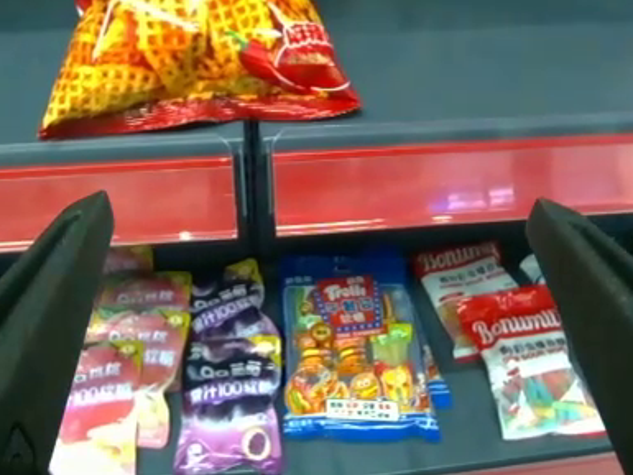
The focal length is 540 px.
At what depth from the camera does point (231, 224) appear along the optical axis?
25.4 cm

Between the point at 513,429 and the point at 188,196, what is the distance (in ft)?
1.508

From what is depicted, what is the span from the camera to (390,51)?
0.316m

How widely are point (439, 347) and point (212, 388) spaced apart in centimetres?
25.9

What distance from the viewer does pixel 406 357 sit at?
0.590 m

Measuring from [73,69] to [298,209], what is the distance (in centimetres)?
11.6

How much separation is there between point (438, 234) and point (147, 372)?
0.397 meters

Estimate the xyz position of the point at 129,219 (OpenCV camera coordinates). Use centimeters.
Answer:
(-8.8, -0.8, 24.7)

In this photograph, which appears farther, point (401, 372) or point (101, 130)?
point (401, 372)

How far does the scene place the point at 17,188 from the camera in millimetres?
238

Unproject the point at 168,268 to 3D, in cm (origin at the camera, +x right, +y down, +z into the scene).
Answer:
(-18.9, 4.0, 67.9)

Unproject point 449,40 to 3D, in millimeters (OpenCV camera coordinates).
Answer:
(78, -117, 329)

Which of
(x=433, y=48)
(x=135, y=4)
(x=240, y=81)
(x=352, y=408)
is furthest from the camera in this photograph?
(x=352, y=408)

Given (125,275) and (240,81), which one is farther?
(125,275)

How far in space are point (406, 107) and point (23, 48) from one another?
0.226 m

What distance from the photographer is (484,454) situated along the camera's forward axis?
55.3 cm

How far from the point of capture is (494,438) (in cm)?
56.5

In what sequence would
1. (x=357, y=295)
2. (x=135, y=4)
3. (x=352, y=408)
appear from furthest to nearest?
(x=357, y=295) > (x=352, y=408) > (x=135, y=4)

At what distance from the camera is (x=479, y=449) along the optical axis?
1.828ft

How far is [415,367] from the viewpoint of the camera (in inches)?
23.01

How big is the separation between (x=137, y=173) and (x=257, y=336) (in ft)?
1.287

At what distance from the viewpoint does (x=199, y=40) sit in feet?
0.746

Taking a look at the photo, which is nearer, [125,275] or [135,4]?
[135,4]
